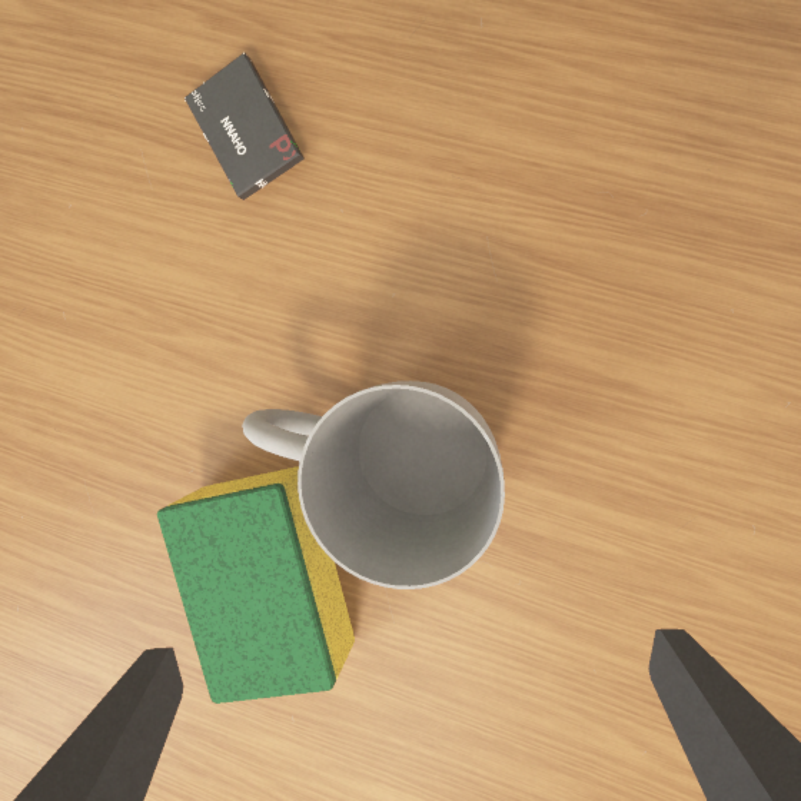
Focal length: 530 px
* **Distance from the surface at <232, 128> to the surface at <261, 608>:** 21.3 cm
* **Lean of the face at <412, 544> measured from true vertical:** 6°
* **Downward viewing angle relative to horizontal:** 77°
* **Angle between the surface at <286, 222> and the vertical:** 90°
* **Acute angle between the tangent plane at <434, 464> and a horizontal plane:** 0°
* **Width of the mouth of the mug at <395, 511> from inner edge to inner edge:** 7.1 cm
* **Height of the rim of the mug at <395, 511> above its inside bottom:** 5.8 cm
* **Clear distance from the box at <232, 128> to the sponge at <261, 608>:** 12.8 cm
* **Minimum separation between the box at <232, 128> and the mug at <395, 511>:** 9.8 cm
